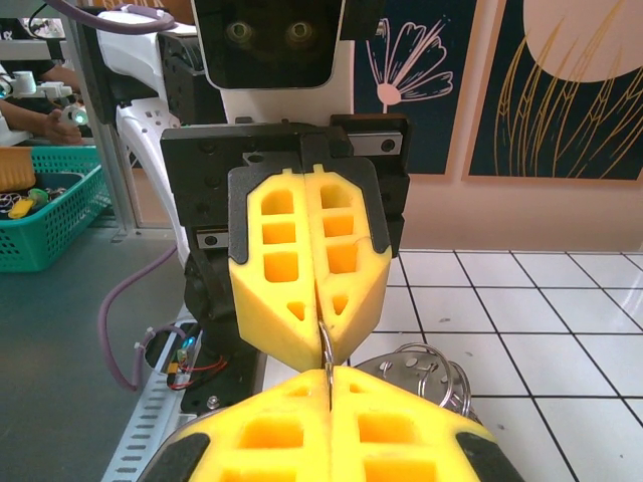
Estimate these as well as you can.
(1) Can you tell if the point at (315, 85) is closer to the camera than the point at (17, 219)? Answer yes or no.
Solution: yes
(2) Checking: how far is the point at (315, 85) from the point at (17, 219) (millimeters)? Number only.
Solution: 601
(3) Could you figure out which of the point at (472, 376) and the point at (555, 126) is farther away?
Solution: point at (555, 126)
(4) The point at (553, 370): more than 1100 mm from the lens or not? Answer yes or no.
Solution: no
(5) For this image, determine the depth of the point at (355, 129). (in millimeters) Number only.
Solution: 168
(6) Estimate the distance from the camera to the point at (571, 309). (in millimeters) Number only.
Solution: 562
(7) Distance, the point at (472, 376) to the point at (553, 370) (millimeters)? Number only.
Solution: 100
